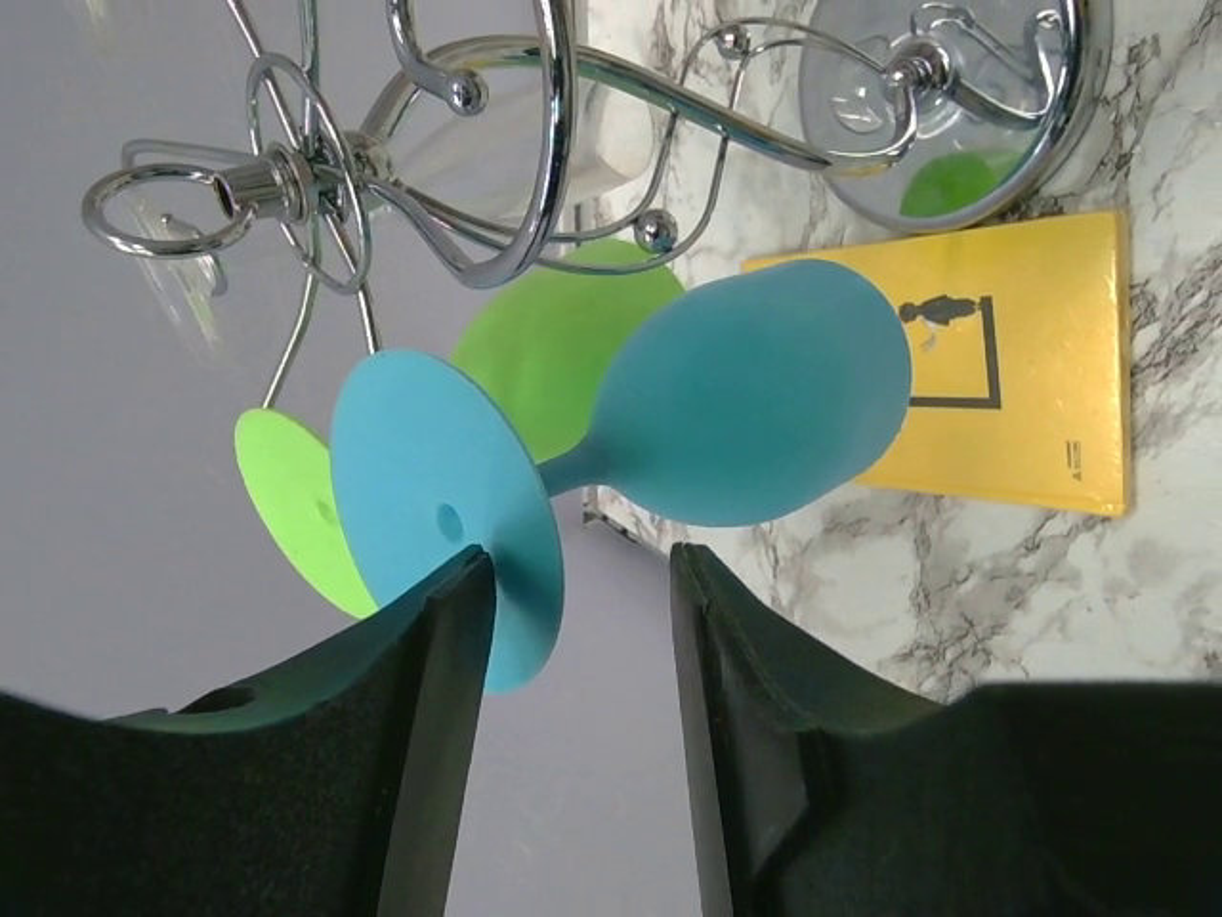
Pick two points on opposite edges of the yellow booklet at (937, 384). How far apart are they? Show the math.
True size: about 14.5 cm
Opposite edges: (935, 237), (940, 493)
Size in the image = sqrt((940 - 935)^2 + (493 - 237)^2) = 256 px
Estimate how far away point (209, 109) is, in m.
0.43
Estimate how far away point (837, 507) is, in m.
0.52
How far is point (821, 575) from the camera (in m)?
0.56
